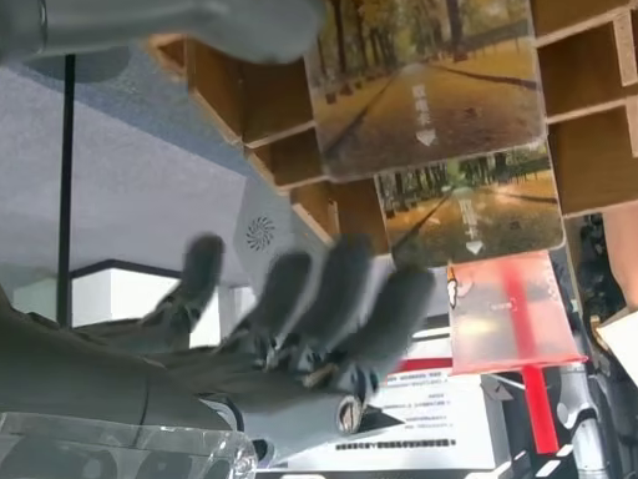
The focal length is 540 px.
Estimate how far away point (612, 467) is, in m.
1.65
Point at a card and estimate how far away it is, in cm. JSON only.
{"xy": [421, 59], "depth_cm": 12.7}
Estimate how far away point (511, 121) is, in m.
0.12
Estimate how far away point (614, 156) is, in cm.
15.3
